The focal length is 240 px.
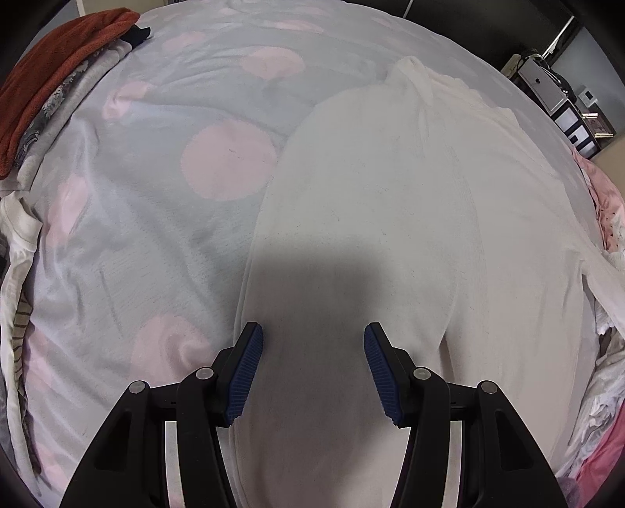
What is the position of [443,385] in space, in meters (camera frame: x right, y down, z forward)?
(0.044, 0.041, 0.066)

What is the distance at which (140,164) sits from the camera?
13.2cm

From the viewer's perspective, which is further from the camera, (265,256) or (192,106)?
(192,106)

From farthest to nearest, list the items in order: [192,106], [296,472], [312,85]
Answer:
[312,85]
[192,106]
[296,472]

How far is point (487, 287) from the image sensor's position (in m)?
0.148

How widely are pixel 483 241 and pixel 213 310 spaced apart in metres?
0.204

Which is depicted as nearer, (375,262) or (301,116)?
(375,262)

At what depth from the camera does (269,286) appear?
0.414ft

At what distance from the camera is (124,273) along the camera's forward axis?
4.49 inches

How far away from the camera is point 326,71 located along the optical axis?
7.36 inches

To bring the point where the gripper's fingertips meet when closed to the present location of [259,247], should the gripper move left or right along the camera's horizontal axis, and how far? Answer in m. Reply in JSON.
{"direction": "left", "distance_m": 0.030}

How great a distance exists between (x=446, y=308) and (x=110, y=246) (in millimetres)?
222

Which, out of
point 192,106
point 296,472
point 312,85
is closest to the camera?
point 296,472

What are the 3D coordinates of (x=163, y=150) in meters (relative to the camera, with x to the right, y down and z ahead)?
(-0.111, -0.084, 0.137)

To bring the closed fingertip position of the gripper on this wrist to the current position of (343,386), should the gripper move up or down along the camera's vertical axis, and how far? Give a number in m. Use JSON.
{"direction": "down", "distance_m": 0.031}

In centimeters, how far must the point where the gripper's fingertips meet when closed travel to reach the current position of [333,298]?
2.0

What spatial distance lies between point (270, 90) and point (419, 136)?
0.136m

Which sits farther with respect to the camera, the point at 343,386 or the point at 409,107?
the point at 409,107

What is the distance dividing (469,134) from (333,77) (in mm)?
164

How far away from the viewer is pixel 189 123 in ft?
0.480

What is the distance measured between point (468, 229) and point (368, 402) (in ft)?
0.460

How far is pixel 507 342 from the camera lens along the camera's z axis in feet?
0.475

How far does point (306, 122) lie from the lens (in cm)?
15.8

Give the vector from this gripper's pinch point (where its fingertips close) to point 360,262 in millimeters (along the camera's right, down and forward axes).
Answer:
(27, -36, 6)

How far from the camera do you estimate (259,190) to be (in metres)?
0.140

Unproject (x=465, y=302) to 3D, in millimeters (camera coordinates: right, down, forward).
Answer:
(102, 25, 138)

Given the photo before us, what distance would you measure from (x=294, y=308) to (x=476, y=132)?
288mm
